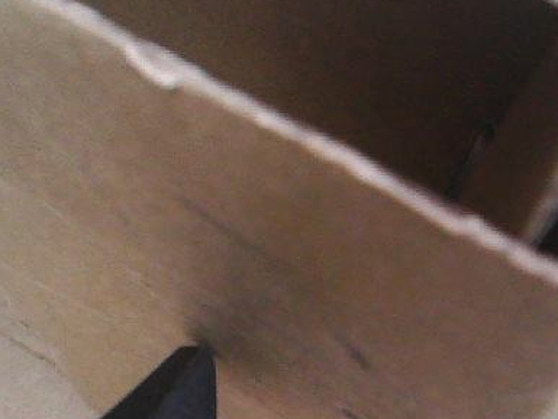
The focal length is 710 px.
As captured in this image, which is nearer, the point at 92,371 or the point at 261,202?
the point at 261,202

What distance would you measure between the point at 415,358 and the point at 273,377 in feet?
0.128

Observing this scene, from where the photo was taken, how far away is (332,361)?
0.100 meters

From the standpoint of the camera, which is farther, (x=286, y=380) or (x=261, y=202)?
(x=286, y=380)

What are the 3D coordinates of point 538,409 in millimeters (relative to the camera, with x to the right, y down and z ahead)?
(29, 22, 78)

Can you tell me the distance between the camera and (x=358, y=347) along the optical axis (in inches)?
3.59

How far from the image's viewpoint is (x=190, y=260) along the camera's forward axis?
0.101m

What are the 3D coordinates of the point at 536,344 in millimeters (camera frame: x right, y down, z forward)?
(25, 13, 69)

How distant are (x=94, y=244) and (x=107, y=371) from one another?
0.271ft

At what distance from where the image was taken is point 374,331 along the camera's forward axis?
0.281 feet

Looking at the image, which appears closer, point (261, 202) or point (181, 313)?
point (261, 202)

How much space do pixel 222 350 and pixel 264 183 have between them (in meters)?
0.055

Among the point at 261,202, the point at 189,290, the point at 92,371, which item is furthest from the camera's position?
the point at 92,371

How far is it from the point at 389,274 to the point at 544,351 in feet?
0.056

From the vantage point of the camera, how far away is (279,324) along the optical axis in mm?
100

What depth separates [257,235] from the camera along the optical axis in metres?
0.084

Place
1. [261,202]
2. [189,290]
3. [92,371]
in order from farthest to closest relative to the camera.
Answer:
[92,371] > [189,290] > [261,202]

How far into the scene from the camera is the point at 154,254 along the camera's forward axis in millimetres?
107

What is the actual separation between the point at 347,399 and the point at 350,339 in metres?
0.020

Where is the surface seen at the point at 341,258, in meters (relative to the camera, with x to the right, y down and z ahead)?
(0.007, 0.005, 0.077)

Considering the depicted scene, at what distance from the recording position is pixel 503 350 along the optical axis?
7.3cm

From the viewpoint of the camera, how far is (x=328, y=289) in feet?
0.277
